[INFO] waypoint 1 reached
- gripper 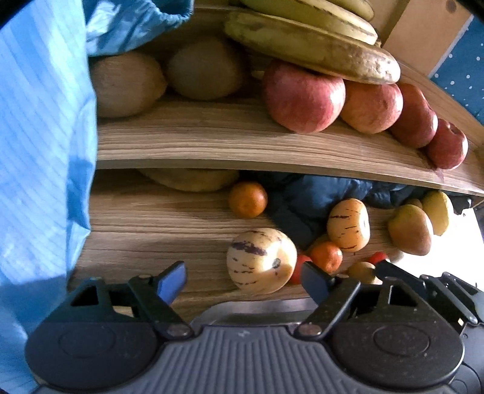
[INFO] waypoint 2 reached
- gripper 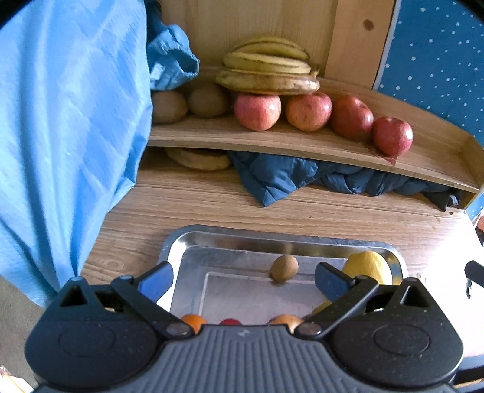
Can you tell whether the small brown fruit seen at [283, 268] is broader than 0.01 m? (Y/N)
Y.

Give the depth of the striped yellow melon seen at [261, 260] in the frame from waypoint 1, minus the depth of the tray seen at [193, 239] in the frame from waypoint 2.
-0.110 m.

